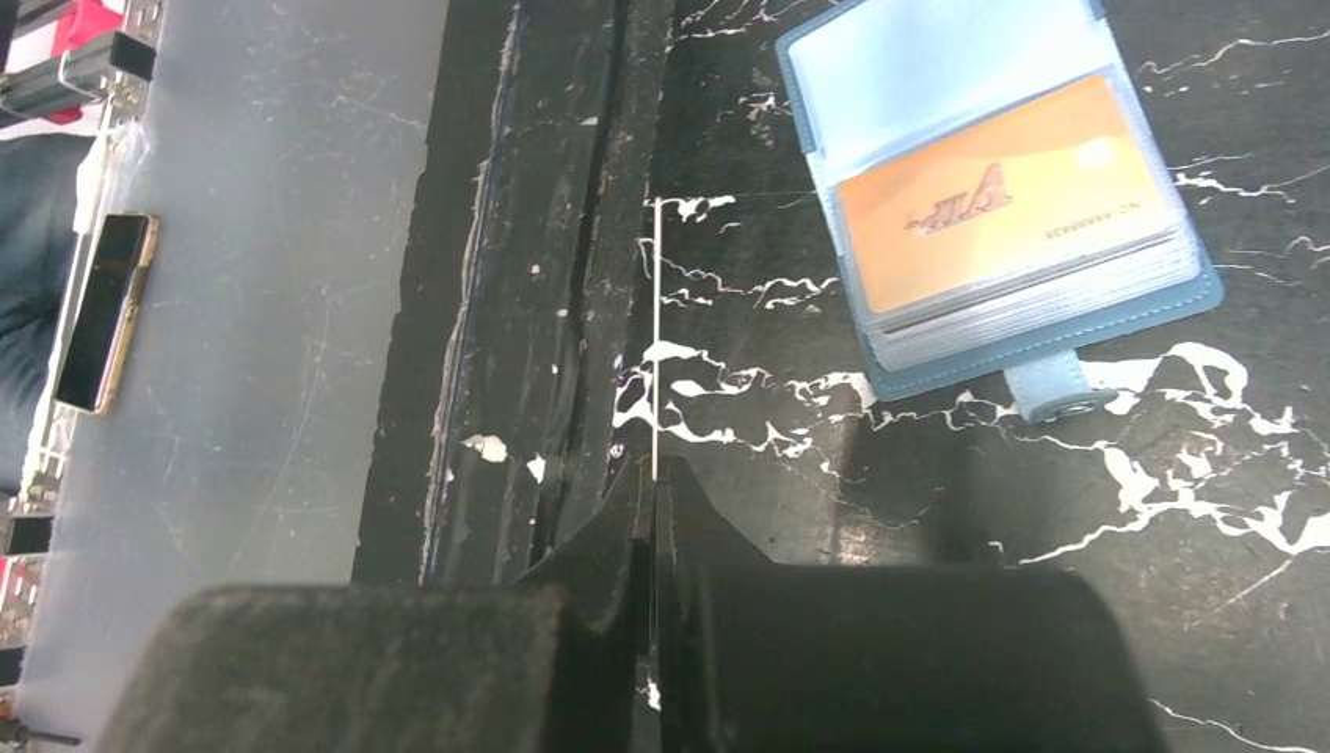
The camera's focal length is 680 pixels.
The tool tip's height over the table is 0.12 m.
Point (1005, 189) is 0.02 m above the table.
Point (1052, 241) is 0.02 m above the table.
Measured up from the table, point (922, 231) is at 0.02 m.
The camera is 0.25 m above the table.
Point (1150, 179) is 0.02 m above the table.
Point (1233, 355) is 0.00 m above the table.
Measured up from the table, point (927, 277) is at 0.02 m.
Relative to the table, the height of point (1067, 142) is 0.02 m.
